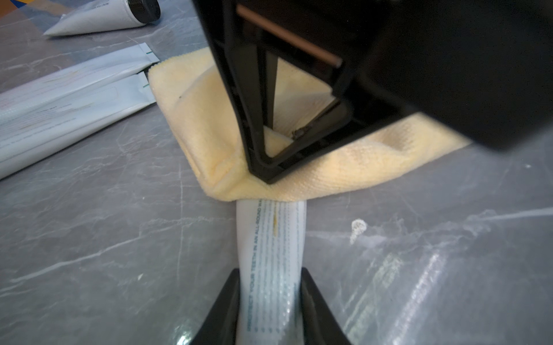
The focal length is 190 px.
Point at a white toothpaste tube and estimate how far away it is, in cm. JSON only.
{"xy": [47, 130], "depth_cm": 14.9}
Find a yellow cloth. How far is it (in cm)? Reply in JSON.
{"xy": [206, 147], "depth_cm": 10.6}
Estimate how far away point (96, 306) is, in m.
0.107
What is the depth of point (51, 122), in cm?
15.1
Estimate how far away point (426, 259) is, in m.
0.099
